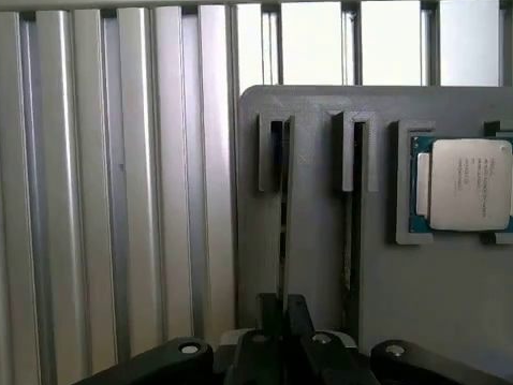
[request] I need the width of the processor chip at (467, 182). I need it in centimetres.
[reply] That'd be about 3.7 cm.
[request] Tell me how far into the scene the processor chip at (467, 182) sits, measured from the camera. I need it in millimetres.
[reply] That's 188 mm.
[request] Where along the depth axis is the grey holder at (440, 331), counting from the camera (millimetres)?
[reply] Maybe 206 mm.
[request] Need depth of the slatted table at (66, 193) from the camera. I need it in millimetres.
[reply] Close to 210 mm.
